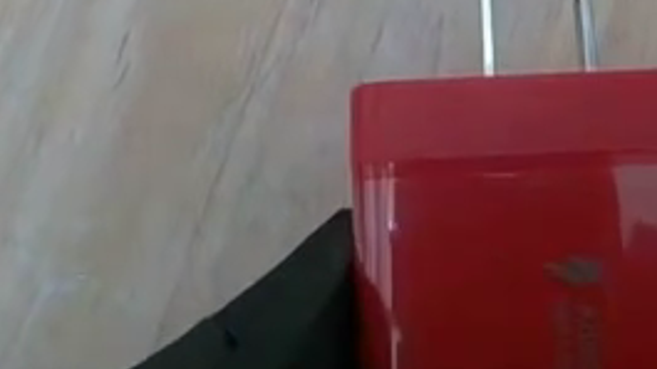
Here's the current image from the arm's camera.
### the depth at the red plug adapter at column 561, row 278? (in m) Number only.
0.083

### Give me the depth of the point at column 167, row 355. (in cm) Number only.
7.4

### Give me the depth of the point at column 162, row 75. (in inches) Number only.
4.4

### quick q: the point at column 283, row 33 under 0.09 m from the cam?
No.

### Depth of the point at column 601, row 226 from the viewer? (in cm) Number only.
8.2

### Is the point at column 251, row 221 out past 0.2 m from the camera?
No.

